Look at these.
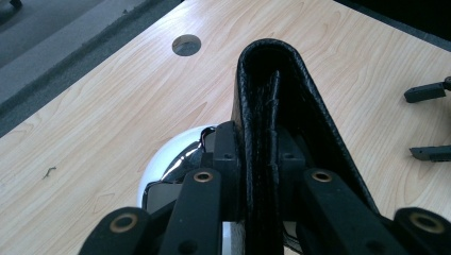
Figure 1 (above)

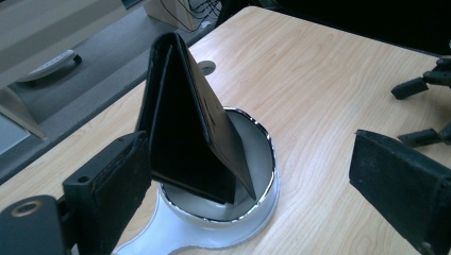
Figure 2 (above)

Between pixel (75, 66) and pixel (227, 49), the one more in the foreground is pixel (227, 49).
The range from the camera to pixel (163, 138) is 0.153 meters.
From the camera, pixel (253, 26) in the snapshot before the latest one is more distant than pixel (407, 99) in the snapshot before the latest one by 0.081 meters.
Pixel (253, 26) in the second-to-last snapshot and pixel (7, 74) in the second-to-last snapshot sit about 1.341 meters from each other.
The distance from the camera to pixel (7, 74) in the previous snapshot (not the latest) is 1.130 meters.
